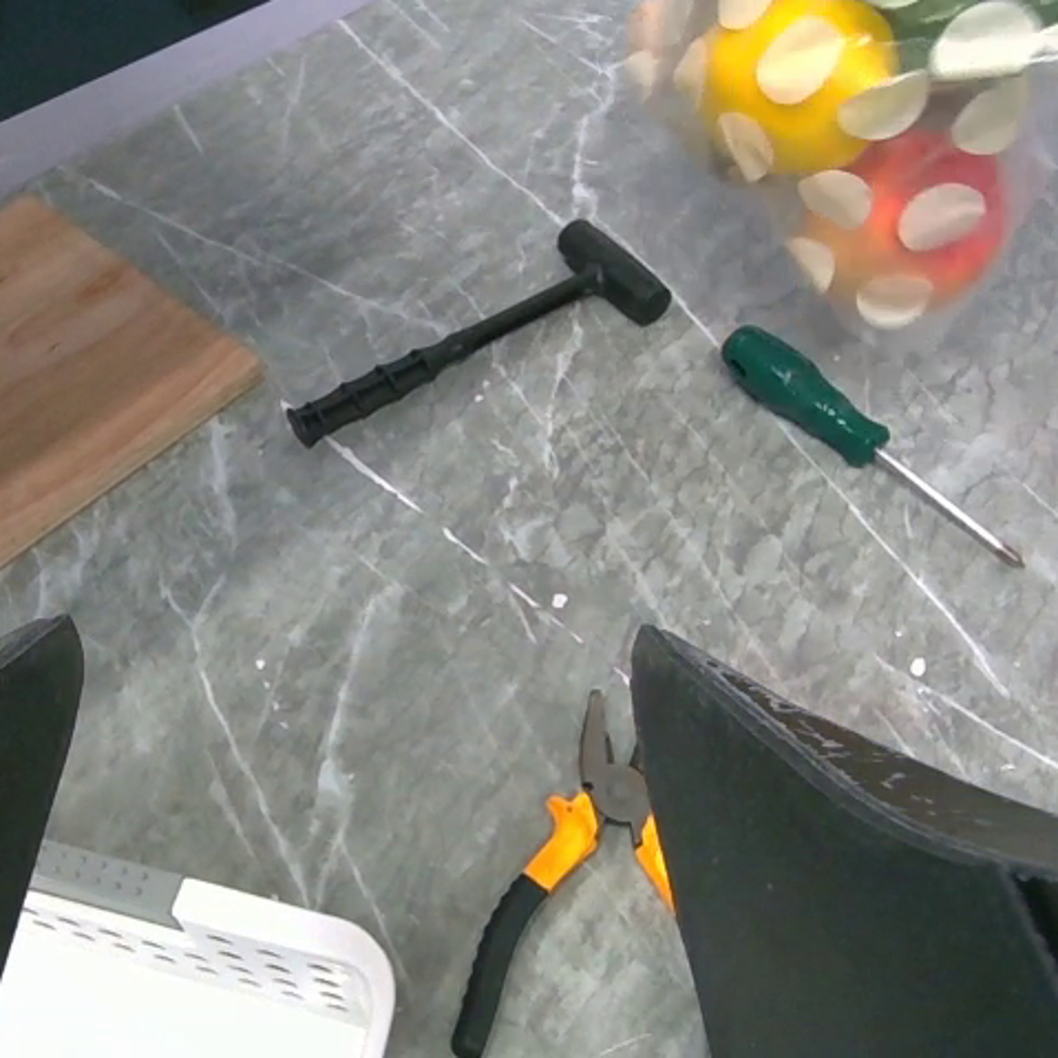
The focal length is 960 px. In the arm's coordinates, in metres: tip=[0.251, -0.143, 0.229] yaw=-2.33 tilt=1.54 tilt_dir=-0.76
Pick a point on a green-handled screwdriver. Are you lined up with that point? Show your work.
Green-handled screwdriver: at (776, 372)
Where the gripper would land if lowered vertically: (426, 975)
Gap right in the picture ≈ 0.168 m
Gap up in the picture ≈ 0.253 m
Picture right, in the arm's axes = (cos(yaw), sin(yaw)) = (cos(-2.33), sin(-2.33)) = (-0.688, -0.725)
Picture up, in the arm's axes = (-sin(yaw), cos(yaw)) = (0.725, -0.688)
Move = gap right × picture right + gap up × picture up = 0.168 × (-0.688, -0.725) + 0.253 × (0.725, -0.688) = (0.068, -0.296) m
New position = tip + move = (0.251, -0.143) + (0.068, -0.296) = (0.319, -0.439) m
Distance to move = √(0.068² + (-0.296)²) = 0.304 m
Lined up (within 0.02 m)? 0.304 ≥ 0.02, so no
